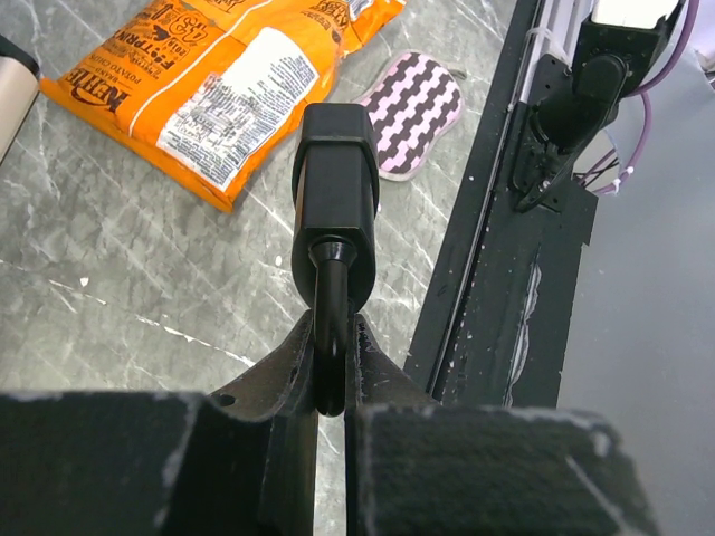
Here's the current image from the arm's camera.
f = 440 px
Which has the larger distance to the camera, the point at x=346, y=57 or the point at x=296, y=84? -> the point at x=346, y=57
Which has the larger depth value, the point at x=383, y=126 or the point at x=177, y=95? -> the point at x=383, y=126
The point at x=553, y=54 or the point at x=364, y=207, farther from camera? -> the point at x=553, y=54
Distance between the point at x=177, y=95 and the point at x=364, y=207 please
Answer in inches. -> ~11.2 inches
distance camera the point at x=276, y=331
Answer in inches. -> ~13.8 inches
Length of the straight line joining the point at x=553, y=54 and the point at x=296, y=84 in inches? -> ~14.0 inches
